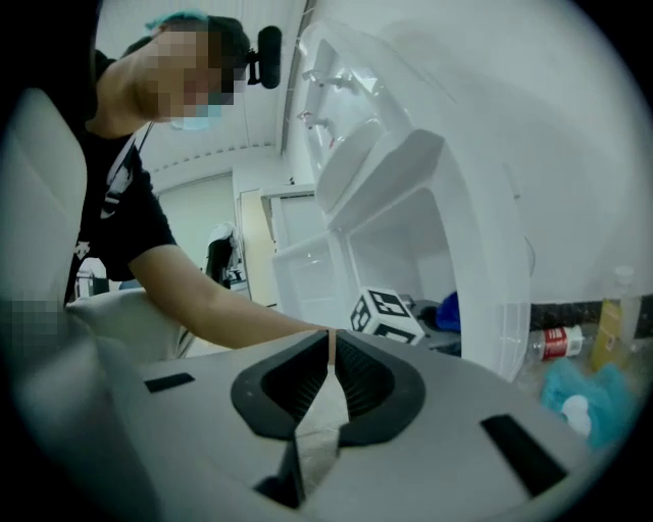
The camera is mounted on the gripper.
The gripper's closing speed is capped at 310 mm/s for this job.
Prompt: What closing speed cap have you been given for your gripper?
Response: My gripper's closing speed is capped at 310 mm/s.

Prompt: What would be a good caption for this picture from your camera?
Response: A masked person reaches past a gripper in a bright white room with a sink.

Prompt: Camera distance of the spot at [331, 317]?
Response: 44.4 cm

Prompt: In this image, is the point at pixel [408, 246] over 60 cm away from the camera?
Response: No

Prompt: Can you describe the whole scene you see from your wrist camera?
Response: A person in a dark T-shirt, with a light blue mask and a teal head covering, leans in from the left and reaches an arm toward the gripper. Behind the gripper are a white sink unit and a white cube with black marker patterns. Bottles and a crumpled blue item lie off to the right.

